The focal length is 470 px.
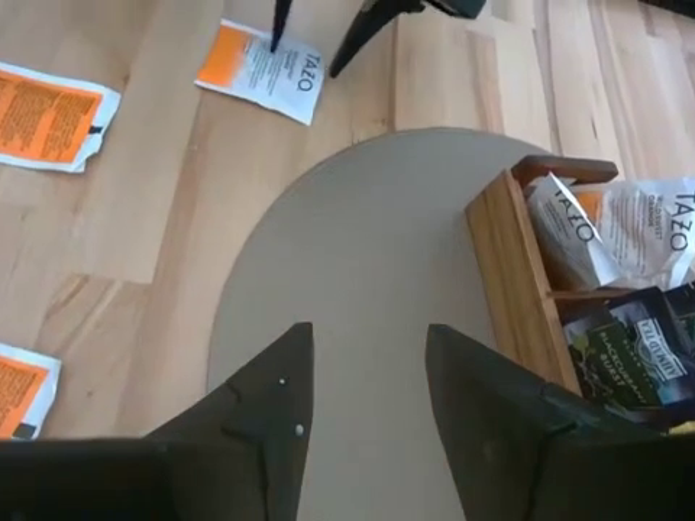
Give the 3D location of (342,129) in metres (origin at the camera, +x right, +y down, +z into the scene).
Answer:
(-0.004, -0.092, 0.331)

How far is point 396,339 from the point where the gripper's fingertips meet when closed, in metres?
0.172

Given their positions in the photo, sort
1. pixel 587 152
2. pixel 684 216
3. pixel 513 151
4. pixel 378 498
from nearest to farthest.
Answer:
pixel 378 498 < pixel 684 216 < pixel 513 151 < pixel 587 152

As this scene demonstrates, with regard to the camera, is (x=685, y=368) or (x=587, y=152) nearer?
(x=685, y=368)

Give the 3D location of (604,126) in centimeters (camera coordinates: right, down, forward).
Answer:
(22.4, -11.7, 41.5)

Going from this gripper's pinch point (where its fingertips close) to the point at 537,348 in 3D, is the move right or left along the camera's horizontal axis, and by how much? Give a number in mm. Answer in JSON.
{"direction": "right", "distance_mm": 97}

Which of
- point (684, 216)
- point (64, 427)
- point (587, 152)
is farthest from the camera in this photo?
point (587, 152)

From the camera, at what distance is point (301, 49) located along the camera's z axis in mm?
341

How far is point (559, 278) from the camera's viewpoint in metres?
0.277

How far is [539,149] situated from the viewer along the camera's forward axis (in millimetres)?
375

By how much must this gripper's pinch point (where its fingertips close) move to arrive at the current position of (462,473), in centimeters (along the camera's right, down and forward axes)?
(1.4, 2.1, -2.1)

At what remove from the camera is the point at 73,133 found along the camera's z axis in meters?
0.269

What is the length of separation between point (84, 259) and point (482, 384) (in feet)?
0.771

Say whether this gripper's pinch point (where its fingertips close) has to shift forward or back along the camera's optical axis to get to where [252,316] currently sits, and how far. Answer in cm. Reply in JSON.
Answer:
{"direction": "forward", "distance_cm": 15.0}

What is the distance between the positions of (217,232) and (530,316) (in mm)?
186

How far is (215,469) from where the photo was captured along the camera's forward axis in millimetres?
38

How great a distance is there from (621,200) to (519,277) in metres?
0.076

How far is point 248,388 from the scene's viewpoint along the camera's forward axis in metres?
0.071

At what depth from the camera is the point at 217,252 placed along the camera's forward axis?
0.883ft

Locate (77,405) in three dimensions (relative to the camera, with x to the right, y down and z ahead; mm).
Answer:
(-129, 69, 219)

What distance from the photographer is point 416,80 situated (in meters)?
0.372

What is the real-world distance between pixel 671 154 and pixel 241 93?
14.91 inches

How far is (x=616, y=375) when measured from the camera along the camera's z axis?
0.239 meters

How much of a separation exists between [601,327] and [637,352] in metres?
0.027

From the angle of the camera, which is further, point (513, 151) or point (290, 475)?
point (513, 151)

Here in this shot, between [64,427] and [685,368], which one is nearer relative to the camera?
[64,427]

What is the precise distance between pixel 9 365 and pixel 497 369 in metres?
0.229
